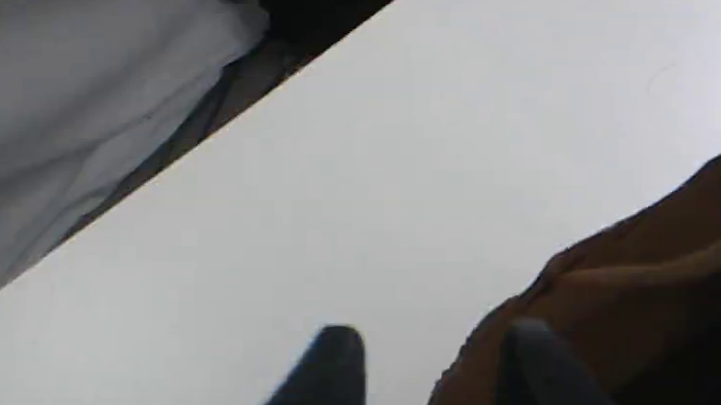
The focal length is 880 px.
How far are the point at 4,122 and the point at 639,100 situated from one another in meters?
0.904

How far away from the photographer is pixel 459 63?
55.4 cm

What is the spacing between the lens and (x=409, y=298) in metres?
0.494

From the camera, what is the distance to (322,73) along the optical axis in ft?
1.851

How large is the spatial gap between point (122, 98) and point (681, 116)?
0.966 m

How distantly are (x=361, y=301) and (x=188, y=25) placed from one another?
3.255ft

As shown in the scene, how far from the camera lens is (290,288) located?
19.93 inches

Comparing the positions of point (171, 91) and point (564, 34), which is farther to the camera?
point (171, 91)

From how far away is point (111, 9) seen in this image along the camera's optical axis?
4.197 ft

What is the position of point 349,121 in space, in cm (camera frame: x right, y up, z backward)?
(-0.7, 5.1, -54.7)

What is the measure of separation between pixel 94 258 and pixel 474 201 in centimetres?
22.6

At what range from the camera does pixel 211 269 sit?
51.7cm

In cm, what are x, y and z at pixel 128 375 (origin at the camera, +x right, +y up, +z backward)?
(-12.7, -9.5, -49.7)

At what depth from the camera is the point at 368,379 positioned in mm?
479

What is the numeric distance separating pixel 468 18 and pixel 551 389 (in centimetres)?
49.4

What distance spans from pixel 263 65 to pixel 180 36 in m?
0.133

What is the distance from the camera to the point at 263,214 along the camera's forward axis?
528mm

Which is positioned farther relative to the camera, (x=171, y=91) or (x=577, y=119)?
(x=171, y=91)

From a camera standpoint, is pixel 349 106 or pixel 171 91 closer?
pixel 349 106

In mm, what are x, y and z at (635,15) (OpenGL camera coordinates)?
(177, 121, -552)

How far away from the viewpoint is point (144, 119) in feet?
4.418
